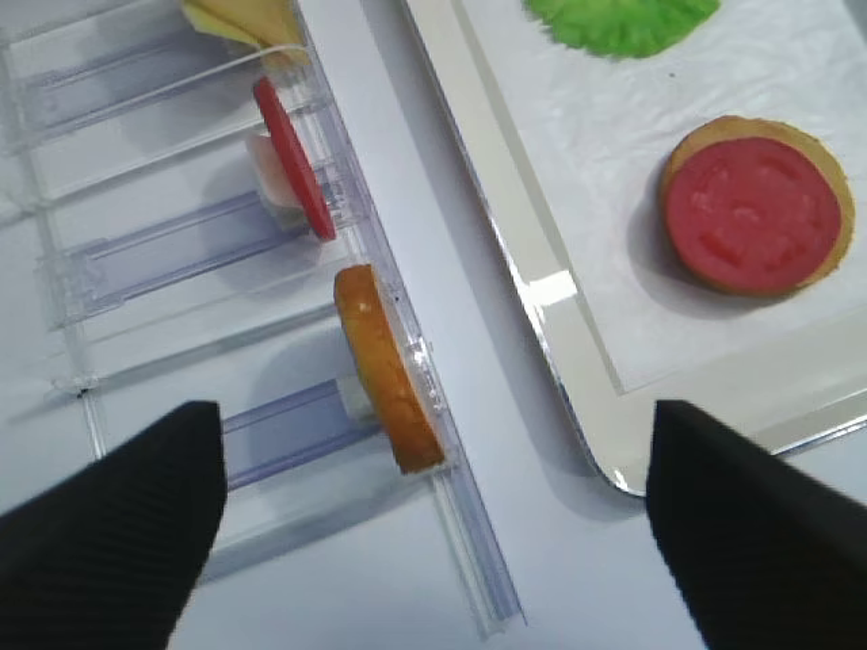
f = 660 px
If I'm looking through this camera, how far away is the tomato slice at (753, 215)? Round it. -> 0.33 metres
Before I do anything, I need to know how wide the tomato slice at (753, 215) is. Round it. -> 0.08 metres
